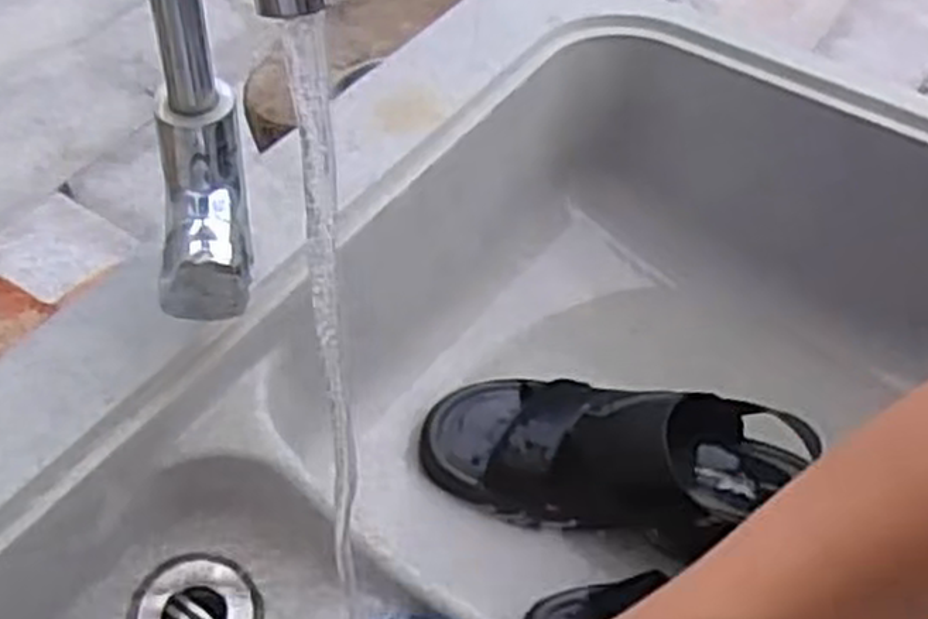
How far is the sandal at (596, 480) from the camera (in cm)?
68.3
